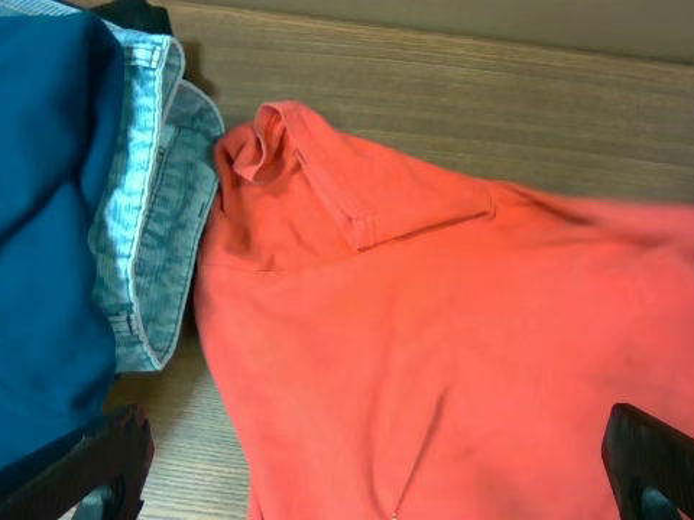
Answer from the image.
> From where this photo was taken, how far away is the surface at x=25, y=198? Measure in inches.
Somewhere near 9.3 in.
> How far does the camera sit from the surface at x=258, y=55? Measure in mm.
380 mm or so.
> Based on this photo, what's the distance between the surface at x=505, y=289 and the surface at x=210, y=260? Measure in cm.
That's roughly 20.2 cm.
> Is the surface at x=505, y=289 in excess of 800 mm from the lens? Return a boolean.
false
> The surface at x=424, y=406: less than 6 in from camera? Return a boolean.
false
